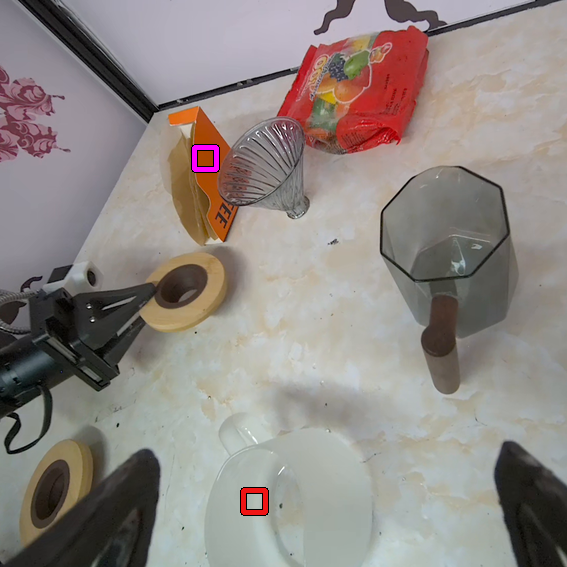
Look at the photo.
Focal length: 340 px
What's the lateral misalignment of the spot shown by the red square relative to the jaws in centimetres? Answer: left: 6 cm
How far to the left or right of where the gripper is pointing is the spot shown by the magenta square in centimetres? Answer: left: 14 cm
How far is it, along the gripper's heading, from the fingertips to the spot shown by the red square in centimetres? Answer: roughly 11 cm
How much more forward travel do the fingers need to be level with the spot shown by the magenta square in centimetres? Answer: roughly 37 cm
